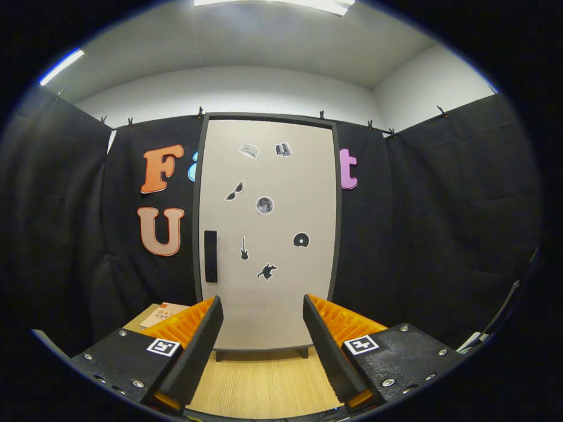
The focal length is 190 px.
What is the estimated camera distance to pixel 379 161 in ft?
3.635

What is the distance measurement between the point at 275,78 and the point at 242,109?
0.503m

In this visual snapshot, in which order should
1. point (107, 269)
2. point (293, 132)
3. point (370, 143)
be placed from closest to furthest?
point (293, 132)
point (107, 269)
point (370, 143)

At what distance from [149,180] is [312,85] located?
4.901 feet

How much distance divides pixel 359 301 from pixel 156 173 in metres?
1.570

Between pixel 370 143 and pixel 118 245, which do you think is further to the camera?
pixel 370 143

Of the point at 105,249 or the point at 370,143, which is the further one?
the point at 370,143

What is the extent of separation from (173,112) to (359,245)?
5.421 feet

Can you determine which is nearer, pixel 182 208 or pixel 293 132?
pixel 293 132

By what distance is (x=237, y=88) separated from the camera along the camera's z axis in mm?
1169

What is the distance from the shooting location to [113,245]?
818mm

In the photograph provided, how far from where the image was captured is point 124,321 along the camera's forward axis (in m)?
0.718

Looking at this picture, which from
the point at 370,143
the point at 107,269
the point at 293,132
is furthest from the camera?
the point at 370,143

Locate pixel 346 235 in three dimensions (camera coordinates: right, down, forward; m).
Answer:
(0.406, 0.167, 1.133)

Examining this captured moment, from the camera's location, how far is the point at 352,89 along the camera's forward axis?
1321mm

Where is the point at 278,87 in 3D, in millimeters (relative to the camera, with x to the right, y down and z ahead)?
(12, -1126, 1230)

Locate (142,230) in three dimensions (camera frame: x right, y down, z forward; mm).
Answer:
(-772, 120, 871)

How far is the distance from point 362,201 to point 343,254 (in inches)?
15.80

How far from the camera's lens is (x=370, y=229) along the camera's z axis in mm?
1128

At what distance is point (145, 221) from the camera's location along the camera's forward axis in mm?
877

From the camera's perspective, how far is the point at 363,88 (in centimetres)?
129.9

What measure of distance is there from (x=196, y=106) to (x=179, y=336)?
149.7 cm

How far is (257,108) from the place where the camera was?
3.909ft
